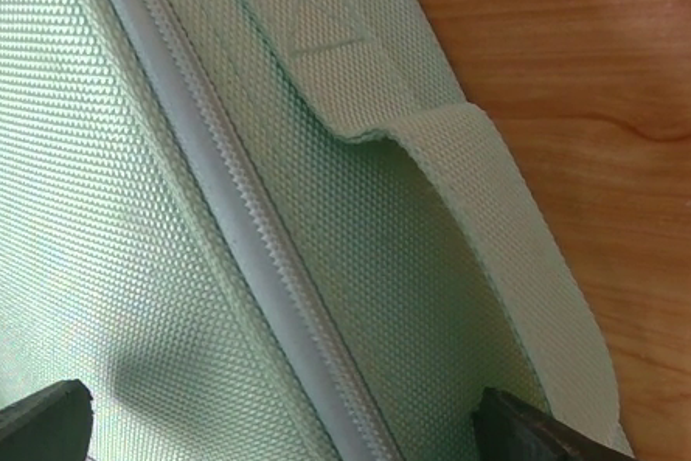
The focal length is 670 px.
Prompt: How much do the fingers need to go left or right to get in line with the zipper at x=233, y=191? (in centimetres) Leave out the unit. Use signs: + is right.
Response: -0.7

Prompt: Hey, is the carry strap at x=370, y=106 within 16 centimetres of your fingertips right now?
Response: yep

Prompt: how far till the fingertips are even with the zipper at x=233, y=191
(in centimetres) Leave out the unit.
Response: 1.0

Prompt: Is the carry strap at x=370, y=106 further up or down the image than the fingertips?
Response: up

